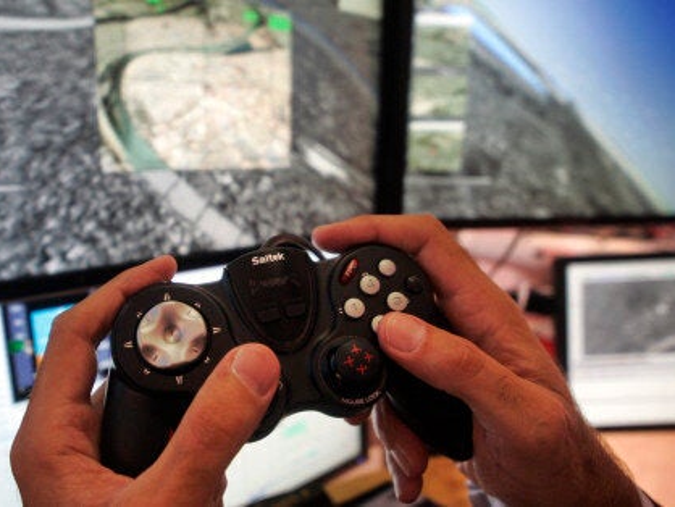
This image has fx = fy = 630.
**How long is the black game controller at column 293, row 330 physically in inches?**
5.7

**Range to the black game controller at column 293, row 330 in inches?**
11.1

